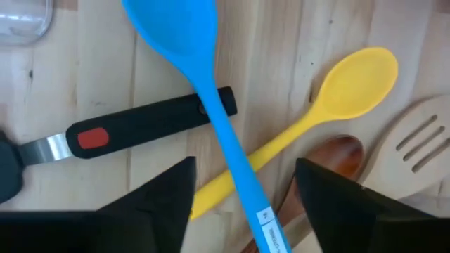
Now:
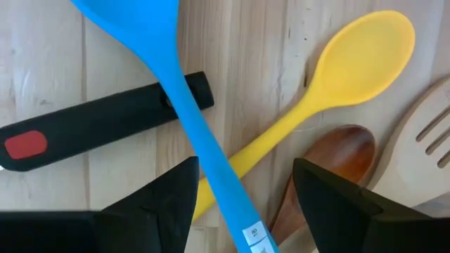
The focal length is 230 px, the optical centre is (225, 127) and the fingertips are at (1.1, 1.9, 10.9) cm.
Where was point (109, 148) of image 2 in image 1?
[149, 144]
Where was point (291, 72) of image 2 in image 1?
[299, 89]
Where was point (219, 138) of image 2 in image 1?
[240, 139]
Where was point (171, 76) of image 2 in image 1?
[207, 89]
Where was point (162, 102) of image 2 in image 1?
[197, 110]
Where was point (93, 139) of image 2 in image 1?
[142, 137]
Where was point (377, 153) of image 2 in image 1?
[365, 158]
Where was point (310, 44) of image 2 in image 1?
[315, 68]
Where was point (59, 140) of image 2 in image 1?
[118, 136]
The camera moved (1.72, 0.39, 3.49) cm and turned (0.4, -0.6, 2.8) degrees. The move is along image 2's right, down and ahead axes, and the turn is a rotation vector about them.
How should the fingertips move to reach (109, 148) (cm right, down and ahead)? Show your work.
In image 1: (149, 144)
Lens distortion: small
Corrected for the turn = (149, 144) rotated by (-0.4, 0.6, -2.8) degrees = (153, 149)
Shift in x = 153 - 109 = 44 px
Pixels from centre = 153 - 225 = -72 px
Depth = (focal length * move right - pixels from centre * move ahead) / shift = (230 * 1.72 - (-72) * 3.49) / 44 = (395.6 - (-251.28)) / 44 = 646.88 / 44 = 14.7 cm
Right of the camera = (x - centre x) * depth / focal length = (109 - 225) * 14.7 / 230 = -7.4 cm
Down from the camera = (y - centre y) * depth / focal length = (148 - 127) * 14.7 / 230 = 1.3 cm
From the fingertips = (right, down, depth) - fingertips = (-7.4, 1.3, 14.7) - (1.1, 1.9, 10.9) = (-8.5, -0.6, 3.8) cm
Between the fingers? no
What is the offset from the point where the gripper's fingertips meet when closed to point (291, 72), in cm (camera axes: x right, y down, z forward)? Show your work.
In image 1: (299, 89)
Lens distortion: small
Corrected for the turn = (299, 89) rotated by (-0.4, 0.6, -2.8) degrees = (300, 87)
Shift in y = 87 - 72 = 15 px
Pixels from centre = 87 - 127 = -40 px
Depth = (focal length * move down - pixels from centre * move ahead) / shift = (230 * 0.39 - (-40) * 3.49) / 15 = (89.7 - (-139.6)) / 15 = 229.3 / 15 = 15.3 cm
Right of the camera = (x - centre x) * depth / focal length = (291 - 225) * 15.3 / 230 = 4.4 cm
Down from the camera = (y - centre y) * depth / focal length = (72 - 127) * 15.3 / 230 = -3.7 cm
From the fingertips = (right, down, depth) - fingertips = (4.4, -3.7, 15.3) - (1.1, 1.9, 10.9) = (3.3, -5.6, 4.4) cm
Between the fingers? no
